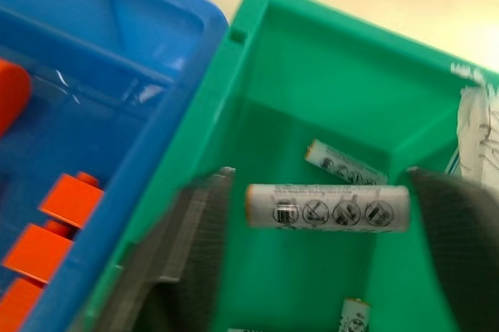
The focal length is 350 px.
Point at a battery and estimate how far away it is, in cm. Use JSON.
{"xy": [311, 206], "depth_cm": 10.9}
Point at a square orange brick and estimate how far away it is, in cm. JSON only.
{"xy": [36, 256], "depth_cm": 14.3}
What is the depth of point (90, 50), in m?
0.188
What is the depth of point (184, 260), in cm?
6.1
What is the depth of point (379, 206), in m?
0.105
